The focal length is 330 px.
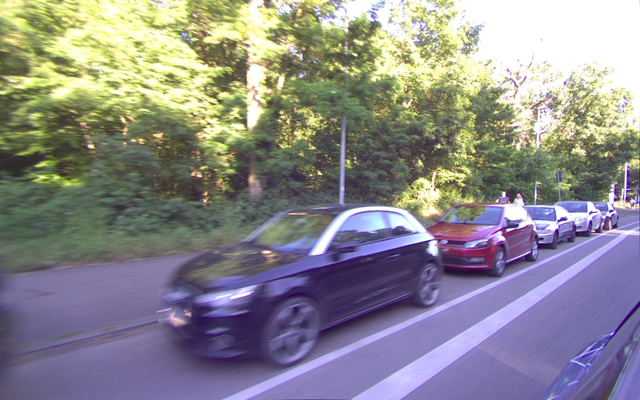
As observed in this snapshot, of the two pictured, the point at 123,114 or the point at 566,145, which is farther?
the point at 566,145

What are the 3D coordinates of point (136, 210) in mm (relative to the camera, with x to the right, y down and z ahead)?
(-4398, 349, 8120)

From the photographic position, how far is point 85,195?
8.03m

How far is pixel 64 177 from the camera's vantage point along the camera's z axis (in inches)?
406

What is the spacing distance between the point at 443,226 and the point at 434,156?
1648 cm

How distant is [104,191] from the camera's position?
810cm

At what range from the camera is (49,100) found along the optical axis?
787cm

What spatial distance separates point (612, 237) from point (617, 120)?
1613 inches

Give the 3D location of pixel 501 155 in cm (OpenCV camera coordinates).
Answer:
(1422, -303, 2538)

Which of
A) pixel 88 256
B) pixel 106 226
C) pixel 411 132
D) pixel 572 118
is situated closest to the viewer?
pixel 88 256

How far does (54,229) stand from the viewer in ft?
23.9

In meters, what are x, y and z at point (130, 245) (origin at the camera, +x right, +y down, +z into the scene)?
(-4.00, 1.03, 7.14)

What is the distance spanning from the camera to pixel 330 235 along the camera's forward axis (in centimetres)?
494

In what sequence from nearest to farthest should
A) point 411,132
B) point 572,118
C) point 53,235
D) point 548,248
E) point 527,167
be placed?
point 53,235, point 548,248, point 411,132, point 527,167, point 572,118

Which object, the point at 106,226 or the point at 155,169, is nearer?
the point at 106,226

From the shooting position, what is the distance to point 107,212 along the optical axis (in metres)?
7.73

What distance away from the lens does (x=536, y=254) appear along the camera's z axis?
808 cm

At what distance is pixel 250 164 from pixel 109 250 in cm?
503

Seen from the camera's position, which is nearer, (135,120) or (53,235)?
(53,235)

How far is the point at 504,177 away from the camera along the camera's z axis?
78.4ft

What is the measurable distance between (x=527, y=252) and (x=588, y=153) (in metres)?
48.5

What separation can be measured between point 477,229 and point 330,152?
917 centimetres

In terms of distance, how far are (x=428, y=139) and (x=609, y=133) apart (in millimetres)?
45267
